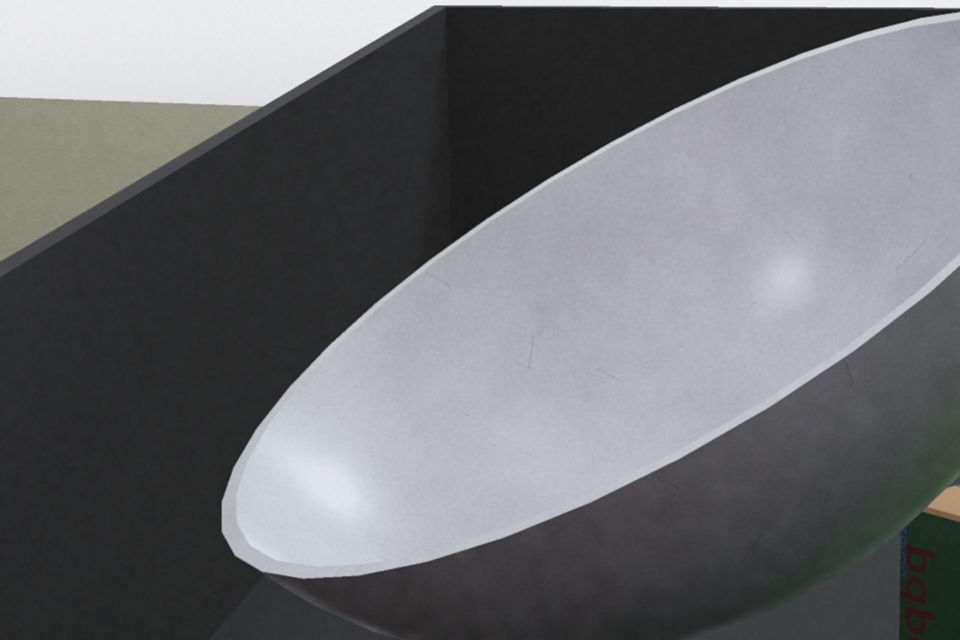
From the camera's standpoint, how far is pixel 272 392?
2.347 ft

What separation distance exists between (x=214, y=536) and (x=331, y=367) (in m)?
0.144

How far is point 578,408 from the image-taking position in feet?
1.784

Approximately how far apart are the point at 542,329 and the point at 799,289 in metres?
0.052

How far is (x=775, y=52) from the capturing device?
88.7cm

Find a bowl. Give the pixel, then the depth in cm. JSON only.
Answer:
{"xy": [642, 366], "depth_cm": 54.7}

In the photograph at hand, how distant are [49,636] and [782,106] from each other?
0.182 meters

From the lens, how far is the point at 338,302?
77.9 cm

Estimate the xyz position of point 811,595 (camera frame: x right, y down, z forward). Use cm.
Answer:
(8.3, 6.9, 68.8)

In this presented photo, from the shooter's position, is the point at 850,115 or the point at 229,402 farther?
the point at 229,402

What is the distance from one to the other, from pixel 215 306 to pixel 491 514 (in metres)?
0.160

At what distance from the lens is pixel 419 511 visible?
1.709ft

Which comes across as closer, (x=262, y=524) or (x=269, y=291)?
(x=262, y=524)

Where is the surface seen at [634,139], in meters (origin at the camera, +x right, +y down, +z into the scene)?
(0.031, -0.037, 0.557)

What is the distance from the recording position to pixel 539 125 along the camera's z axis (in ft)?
2.980

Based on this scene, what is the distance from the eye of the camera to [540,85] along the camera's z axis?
905 millimetres

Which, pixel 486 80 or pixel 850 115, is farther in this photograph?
pixel 486 80

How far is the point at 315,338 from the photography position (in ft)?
2.480
